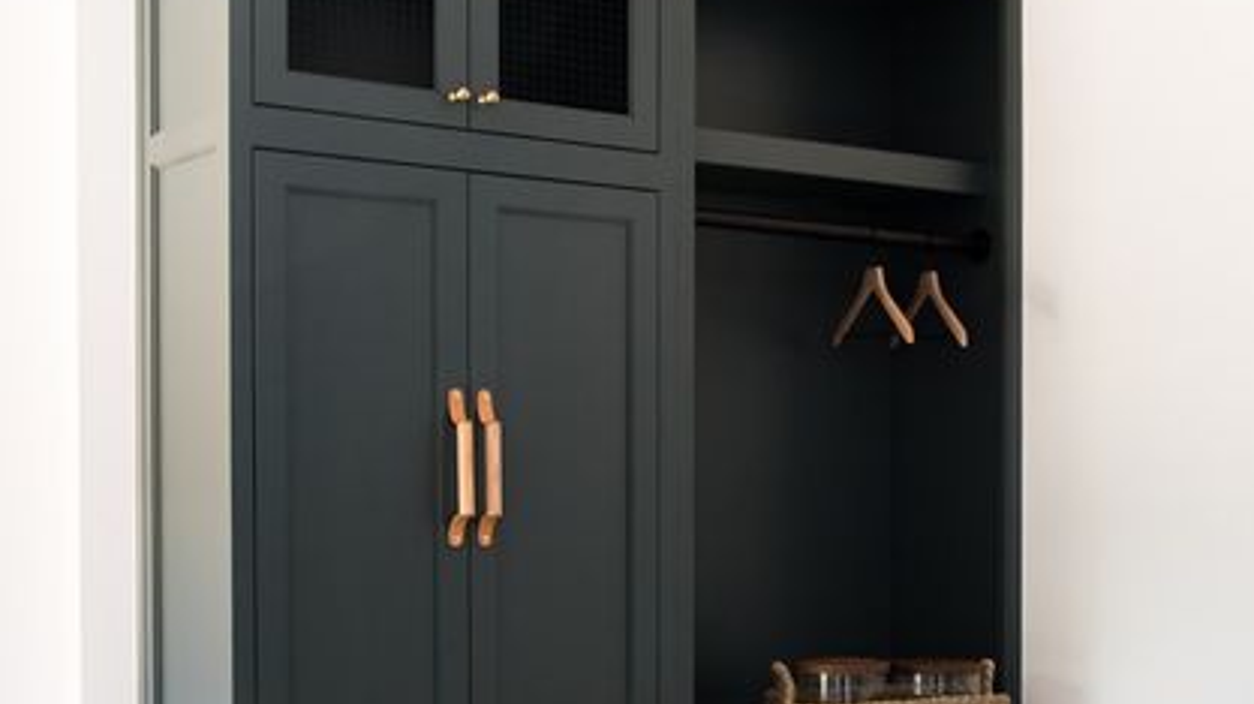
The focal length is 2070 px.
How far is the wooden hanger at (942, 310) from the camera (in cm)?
376.4
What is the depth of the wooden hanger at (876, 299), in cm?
373.8
